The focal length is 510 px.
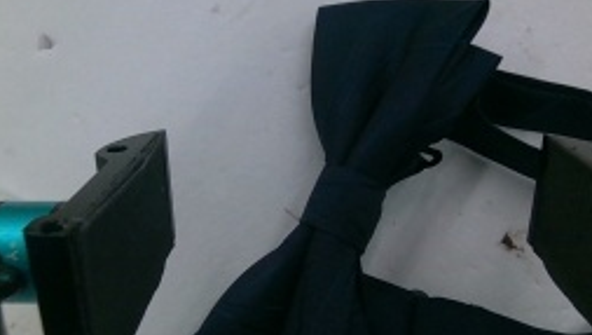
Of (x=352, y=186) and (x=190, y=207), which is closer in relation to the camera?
(x=352, y=186)

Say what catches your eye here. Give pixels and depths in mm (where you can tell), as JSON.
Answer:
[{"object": "strap", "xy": [579, 108], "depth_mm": 122}, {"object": "dark bow tie", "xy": [368, 197]}]

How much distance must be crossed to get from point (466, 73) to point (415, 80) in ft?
0.042

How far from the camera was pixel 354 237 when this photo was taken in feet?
0.395

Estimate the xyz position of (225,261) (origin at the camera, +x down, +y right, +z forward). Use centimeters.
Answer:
(2.6, -2.0, 14.5)

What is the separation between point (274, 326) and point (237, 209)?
37 mm

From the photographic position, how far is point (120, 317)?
0.081 metres

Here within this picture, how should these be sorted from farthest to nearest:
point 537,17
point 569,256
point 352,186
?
point 537,17, point 352,186, point 569,256

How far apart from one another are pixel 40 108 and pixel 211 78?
58mm

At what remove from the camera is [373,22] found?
13.7 cm

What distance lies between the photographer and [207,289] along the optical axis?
0.144 metres

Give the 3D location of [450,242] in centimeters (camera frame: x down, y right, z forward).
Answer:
(2.0, 4.1, 13.6)

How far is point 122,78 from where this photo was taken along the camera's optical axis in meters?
0.162

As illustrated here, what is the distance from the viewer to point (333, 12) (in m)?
0.143

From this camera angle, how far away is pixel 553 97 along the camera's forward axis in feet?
0.412

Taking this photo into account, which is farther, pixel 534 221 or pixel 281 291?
pixel 281 291

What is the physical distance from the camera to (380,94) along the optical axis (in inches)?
5.10

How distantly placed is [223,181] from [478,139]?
0.072m
